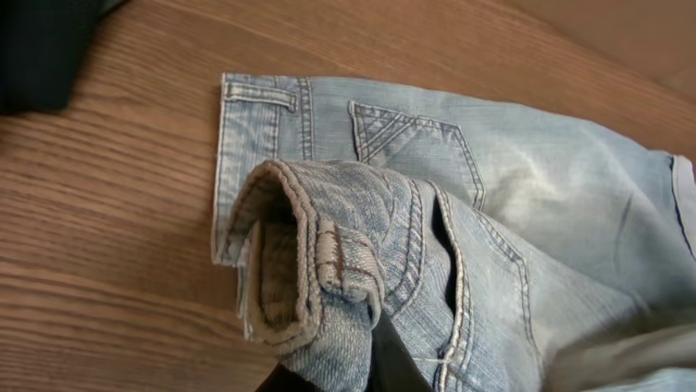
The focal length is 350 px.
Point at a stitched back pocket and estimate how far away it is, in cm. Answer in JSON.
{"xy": [414, 145], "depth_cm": 29.9}
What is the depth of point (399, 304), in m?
0.217
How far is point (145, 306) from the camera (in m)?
0.219
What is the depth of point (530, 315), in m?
0.280
